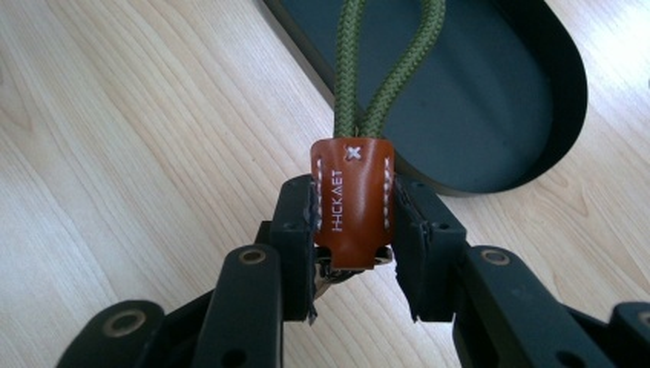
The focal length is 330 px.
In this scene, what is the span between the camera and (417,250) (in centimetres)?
7.7

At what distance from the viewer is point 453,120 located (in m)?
0.244

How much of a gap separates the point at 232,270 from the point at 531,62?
0.282 metres

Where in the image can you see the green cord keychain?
(400, 75)

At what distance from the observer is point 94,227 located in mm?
218

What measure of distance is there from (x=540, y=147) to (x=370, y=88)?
0.437ft

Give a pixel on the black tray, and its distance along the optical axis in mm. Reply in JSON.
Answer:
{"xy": [491, 115], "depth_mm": 246}

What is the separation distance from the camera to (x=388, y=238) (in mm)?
94

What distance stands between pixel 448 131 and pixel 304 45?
0.121 metres

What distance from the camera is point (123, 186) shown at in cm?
22.3

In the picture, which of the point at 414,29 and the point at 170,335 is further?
the point at 414,29

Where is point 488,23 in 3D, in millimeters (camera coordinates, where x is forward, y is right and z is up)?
(258, 128, 125)

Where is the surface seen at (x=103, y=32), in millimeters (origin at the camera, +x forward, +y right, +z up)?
(238, -159, 109)

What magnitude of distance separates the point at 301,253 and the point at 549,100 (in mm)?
261

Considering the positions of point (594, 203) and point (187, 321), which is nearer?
point (187, 321)

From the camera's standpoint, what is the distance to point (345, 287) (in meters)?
0.222

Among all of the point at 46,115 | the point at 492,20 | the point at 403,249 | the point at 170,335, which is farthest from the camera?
the point at 492,20

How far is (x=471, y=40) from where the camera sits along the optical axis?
255 millimetres

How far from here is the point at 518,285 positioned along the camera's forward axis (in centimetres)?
6.1
